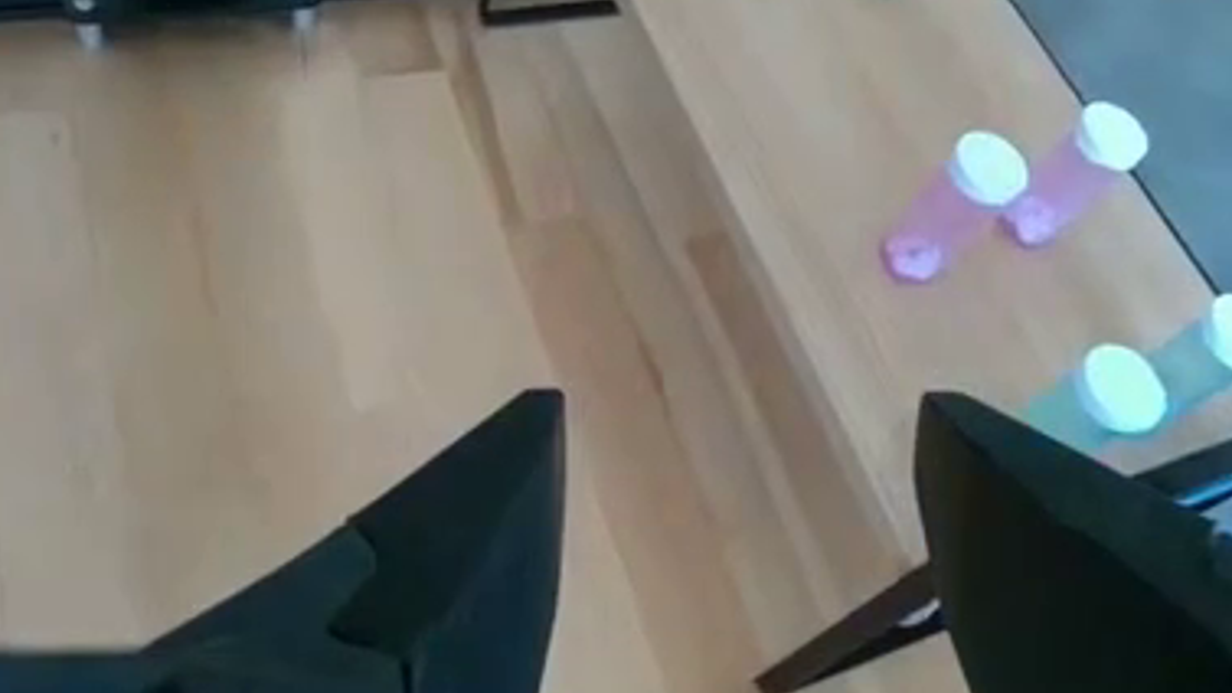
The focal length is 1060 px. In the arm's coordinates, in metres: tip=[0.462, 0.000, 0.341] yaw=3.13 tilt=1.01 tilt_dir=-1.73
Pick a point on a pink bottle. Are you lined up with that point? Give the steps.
Pink bottle: pixel (982, 178)
Spot straight below the gripper: below the picture
Error right in the picture ~ 0.141 m
Error up in the picture ~ 0.185 m
Picture right, in the arm's axes = (cos(yaw), sin(yaw)) = (cos(3.13), sin(3.13)) = (-1.000, 0.012)
Picture up, in the arm's axes = (-sin(yaw), cos(yaw)) = (-0.012, -1.000)
Move = error right * picture right + error up * picture up = 0.141 * (-1.000, 0.012) + 0.185 * (-0.012, -1.000) = (-0.143, -0.183) m
Target = tip + move = (0.462, 0.000) + (-0.143, -0.183) = (0.319, -0.183) m
Distance to move = sqrt((-0.143)**2 + (-0.183)**2) = 0.232 m
Lined up (within 0.02 m)? 0.232 >= 0.02, so no
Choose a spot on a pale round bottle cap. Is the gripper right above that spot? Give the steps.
Pale round bottle cap: pixel (1119, 390)
Spot straight below the gripper: below the picture
Error right in the picture ~ 0.176 m
Error up in the picture ~ 0.110 m
Picture right, in the arm's axes = (cos(yaw), sin(yaw)) = (cos(3.13), sin(3.13)) = (-1.000, 0.012)
Picture up, in the arm's axes = (-sin(yaw), cos(yaw)) = (-0.012, -1.000)
Move = error right * picture right + error up * picture up = 0.176 * (-1.000, 0.012) + 0.110 * (-0.012, -1.000) = (-0.177, -0.108) m
Target = tip + move = (0.462, 0.000) + (-0.177, -0.108) = (0.285, -0.108) m
Distance to move = sqrt((-0.177)**2 + (-0.108)**2) = 0.207 m
Lined up (within 0.02 m)? 0.207 >= 0.02, so no
